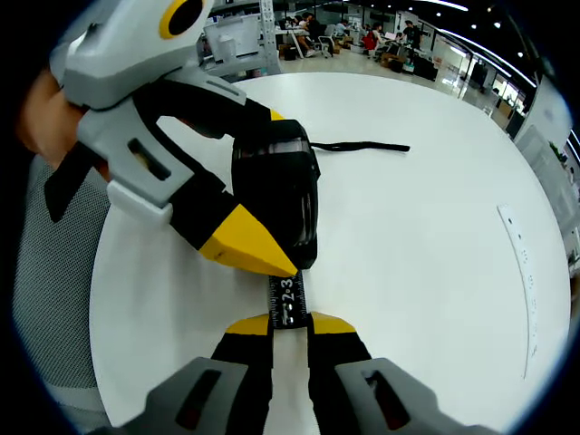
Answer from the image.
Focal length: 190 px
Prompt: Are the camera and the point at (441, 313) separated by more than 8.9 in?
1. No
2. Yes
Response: 1

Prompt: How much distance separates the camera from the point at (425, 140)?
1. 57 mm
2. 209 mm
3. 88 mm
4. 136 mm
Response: 2

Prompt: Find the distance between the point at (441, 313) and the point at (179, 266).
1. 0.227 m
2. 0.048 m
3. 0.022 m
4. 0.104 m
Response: 1

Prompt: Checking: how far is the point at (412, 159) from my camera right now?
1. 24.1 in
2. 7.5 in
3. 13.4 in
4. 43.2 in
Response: 2

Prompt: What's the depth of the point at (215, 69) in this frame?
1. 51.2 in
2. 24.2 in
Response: 2

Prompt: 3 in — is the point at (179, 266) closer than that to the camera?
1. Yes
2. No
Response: 2

